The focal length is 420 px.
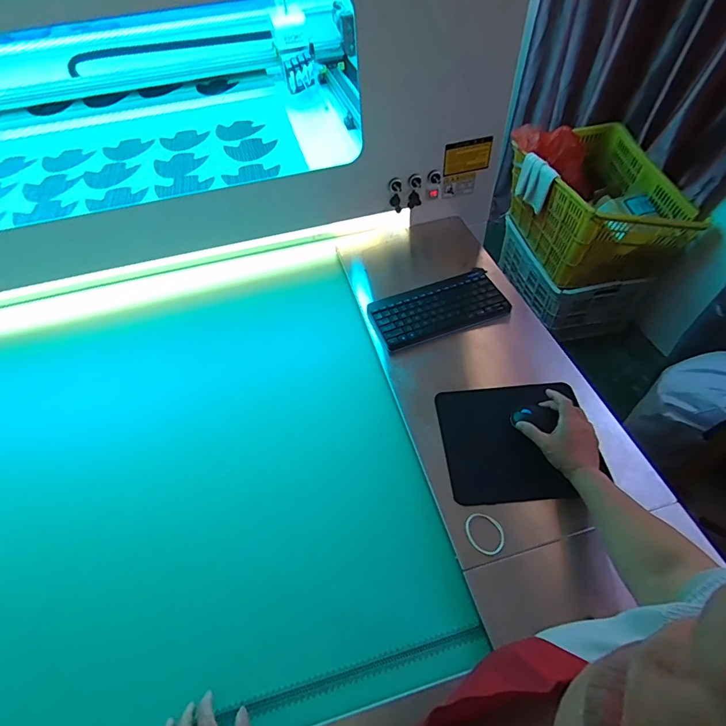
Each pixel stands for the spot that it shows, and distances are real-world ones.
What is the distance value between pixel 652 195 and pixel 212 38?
2063 millimetres

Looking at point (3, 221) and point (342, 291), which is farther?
point (3, 221)

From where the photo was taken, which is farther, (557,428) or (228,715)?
(557,428)

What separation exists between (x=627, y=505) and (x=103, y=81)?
262.1 cm

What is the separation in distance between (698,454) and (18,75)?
3.00 metres

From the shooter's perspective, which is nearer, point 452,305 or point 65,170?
point 452,305

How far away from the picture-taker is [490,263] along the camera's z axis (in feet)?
3.33

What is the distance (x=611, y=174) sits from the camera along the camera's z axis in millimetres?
1827

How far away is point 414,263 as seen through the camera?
3.835ft

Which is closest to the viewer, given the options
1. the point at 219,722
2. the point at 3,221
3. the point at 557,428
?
the point at 219,722

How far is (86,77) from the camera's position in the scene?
1.94 meters

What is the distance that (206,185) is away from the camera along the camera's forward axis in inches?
55.04

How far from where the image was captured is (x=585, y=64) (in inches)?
69.99

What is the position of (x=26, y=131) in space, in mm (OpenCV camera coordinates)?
(-1483, -1021, 1831)

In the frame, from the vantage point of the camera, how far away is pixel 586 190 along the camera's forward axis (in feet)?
6.03

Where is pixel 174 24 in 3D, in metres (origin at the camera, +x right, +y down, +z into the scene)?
(-0.852, -1.526, 1.872)

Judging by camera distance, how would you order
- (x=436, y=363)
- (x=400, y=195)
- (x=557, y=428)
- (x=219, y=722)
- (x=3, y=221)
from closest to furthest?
(x=219, y=722)
(x=557, y=428)
(x=436, y=363)
(x=400, y=195)
(x=3, y=221)

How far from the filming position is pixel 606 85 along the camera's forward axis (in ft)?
5.62

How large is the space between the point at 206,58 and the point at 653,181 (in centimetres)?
208.6

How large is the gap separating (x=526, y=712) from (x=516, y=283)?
6.675ft

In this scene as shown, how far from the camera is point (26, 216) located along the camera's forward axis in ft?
4.40

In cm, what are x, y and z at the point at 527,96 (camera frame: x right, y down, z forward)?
(81.0, -131.2, 204.8)

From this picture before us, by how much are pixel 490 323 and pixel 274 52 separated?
1.80m
